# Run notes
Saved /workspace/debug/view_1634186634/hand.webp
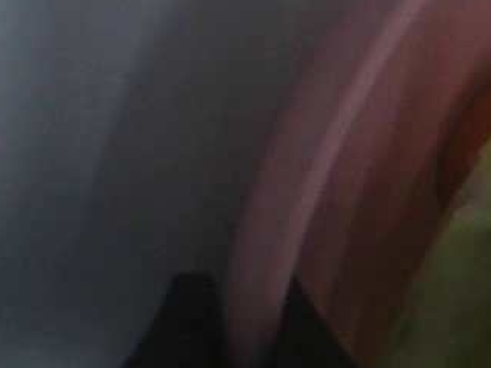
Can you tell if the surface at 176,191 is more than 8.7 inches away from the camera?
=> no
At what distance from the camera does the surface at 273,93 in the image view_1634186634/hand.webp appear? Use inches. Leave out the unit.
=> 5.1
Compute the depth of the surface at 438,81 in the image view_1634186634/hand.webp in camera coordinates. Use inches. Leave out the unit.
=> 5.0
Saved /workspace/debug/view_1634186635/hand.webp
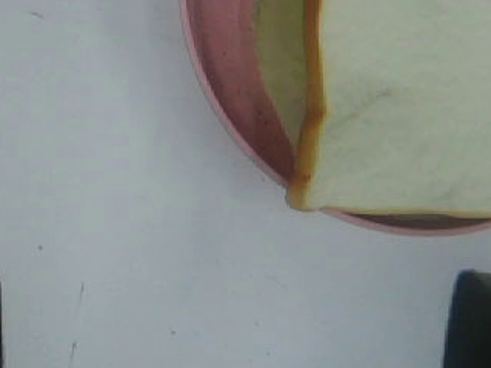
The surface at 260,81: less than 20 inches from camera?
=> yes
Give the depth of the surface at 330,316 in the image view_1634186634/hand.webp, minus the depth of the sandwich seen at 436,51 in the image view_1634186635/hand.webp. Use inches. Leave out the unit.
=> -6.8
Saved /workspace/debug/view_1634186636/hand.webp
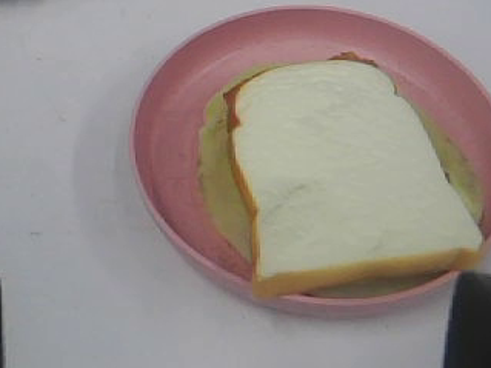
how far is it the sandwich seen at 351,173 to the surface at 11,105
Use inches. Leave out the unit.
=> 8.5
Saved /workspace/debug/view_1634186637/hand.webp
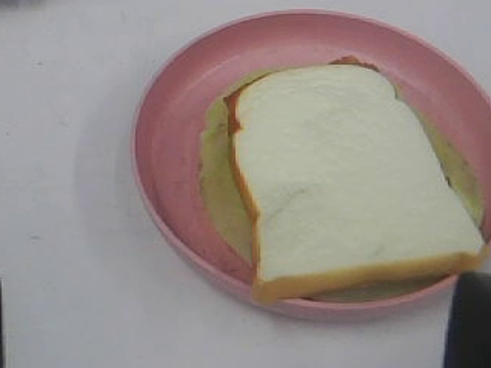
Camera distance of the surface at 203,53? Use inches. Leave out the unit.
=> 18.4
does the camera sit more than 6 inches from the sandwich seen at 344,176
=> yes
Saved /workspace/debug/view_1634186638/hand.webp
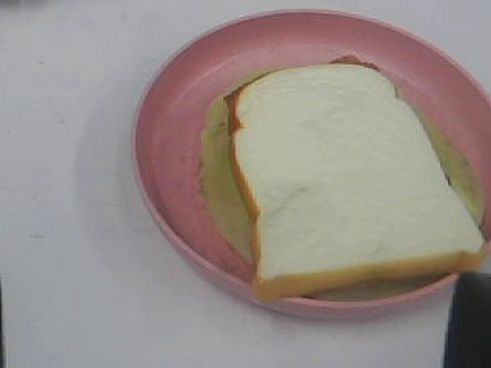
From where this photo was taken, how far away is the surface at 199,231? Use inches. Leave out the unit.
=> 16.2
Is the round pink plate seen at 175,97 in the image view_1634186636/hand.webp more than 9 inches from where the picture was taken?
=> yes
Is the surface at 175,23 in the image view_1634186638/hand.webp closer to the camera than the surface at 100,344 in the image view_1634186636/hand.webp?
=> no
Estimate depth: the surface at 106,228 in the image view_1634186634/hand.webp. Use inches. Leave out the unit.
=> 4.9
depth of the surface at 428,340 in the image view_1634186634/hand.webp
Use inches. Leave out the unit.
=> 4.9
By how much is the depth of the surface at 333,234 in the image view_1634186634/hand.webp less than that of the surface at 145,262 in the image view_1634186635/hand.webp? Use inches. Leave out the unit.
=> 8.0
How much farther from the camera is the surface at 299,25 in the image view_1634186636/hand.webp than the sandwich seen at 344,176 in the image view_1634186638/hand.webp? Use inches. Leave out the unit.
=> 4.1
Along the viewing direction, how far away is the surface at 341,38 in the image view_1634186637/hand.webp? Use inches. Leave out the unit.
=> 19.2
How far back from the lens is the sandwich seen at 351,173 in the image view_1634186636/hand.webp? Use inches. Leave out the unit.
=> 15.0
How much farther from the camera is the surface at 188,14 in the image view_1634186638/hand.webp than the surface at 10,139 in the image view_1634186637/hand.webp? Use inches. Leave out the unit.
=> 2.8
